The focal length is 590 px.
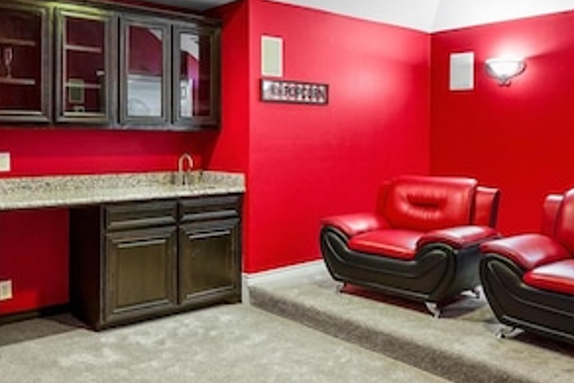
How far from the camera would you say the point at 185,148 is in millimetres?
5168

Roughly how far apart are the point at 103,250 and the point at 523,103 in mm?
4016

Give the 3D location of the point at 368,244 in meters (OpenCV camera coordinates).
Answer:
(0.59, 0.37, 4.32)

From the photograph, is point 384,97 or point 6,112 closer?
point 6,112

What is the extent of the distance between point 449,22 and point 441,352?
370cm

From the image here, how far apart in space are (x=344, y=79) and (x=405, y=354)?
268cm

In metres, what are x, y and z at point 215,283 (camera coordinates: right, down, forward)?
(-0.56, 0.71, 4.68)

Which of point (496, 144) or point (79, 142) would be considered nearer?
point (79, 142)

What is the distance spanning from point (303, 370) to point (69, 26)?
276 cm

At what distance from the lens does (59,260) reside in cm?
451

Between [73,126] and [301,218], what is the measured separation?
81.1 inches

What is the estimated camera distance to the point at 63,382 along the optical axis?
3334mm

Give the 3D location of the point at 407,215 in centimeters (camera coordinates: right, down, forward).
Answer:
(97, 17, 472)

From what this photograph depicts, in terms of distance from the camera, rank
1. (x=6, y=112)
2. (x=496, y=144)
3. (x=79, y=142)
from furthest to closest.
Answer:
(x=496, y=144)
(x=79, y=142)
(x=6, y=112)

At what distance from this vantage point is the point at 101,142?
464 centimetres

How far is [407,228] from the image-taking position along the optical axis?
4.69 metres

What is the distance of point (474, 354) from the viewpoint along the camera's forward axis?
11.1ft

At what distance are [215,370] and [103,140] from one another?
2.11 m

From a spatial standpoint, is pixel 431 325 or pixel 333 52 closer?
pixel 431 325

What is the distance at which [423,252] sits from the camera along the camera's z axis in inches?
159

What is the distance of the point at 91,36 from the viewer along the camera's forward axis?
4.12 meters

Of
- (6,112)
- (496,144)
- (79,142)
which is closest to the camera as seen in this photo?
(6,112)

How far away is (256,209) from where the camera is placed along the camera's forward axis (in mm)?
4792
